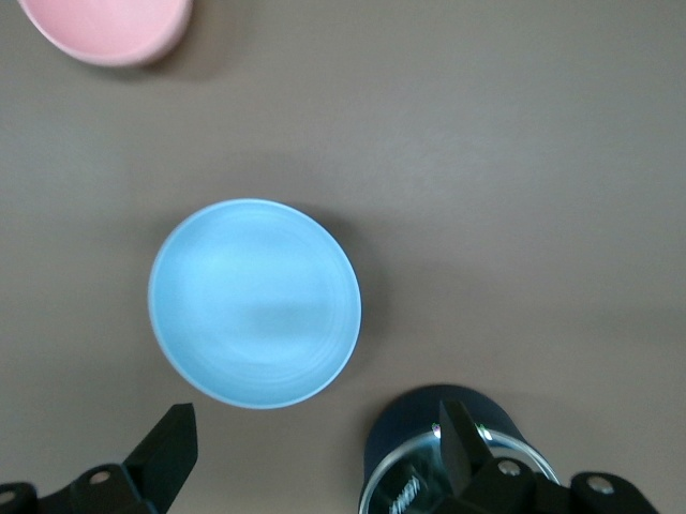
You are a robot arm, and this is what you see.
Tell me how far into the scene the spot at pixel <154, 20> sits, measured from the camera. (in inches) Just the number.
14.2

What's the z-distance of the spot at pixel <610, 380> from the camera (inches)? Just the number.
15.7

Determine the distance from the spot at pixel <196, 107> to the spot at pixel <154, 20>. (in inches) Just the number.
3.1

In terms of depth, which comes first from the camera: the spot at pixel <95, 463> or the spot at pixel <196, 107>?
spot at pixel <196, 107>

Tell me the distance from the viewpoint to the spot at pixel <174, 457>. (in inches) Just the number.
5.1

